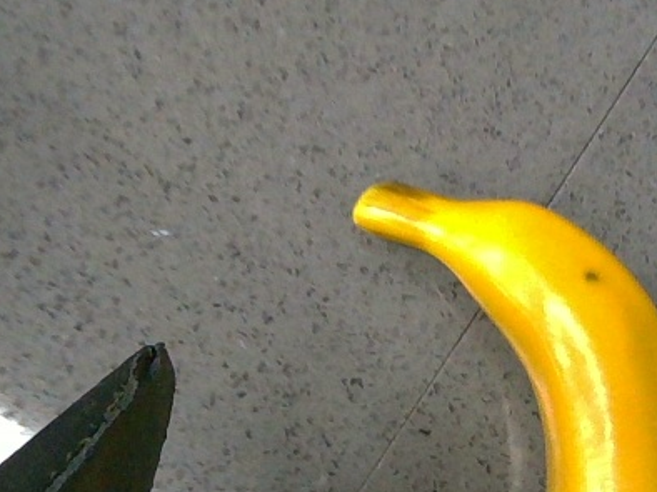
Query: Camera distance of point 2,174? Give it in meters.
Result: 0.220 meters.
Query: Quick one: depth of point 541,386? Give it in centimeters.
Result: 17.2 centimeters.
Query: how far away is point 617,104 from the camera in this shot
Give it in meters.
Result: 0.224 meters.
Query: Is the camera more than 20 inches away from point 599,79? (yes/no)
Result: No.
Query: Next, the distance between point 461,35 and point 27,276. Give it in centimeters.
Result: 16.5 centimeters.
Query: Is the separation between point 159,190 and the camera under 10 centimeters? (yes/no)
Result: No.
